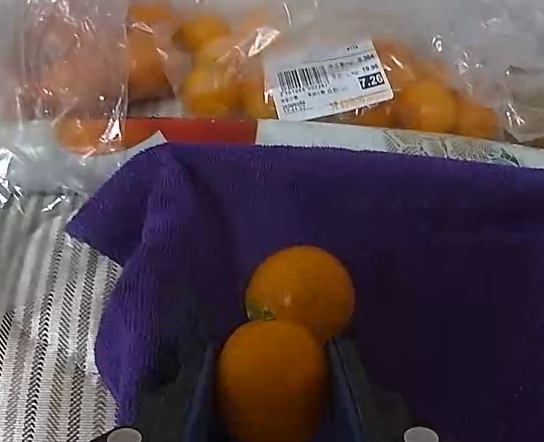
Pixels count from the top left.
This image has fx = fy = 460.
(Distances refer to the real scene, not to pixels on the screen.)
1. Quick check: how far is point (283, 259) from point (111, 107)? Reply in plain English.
My estimate is 9.2 cm.
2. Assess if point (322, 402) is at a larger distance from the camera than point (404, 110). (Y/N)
N
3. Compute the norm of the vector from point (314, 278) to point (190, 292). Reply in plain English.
That's roughly 3.6 cm.
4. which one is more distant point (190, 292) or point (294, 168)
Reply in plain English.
Point (294, 168).
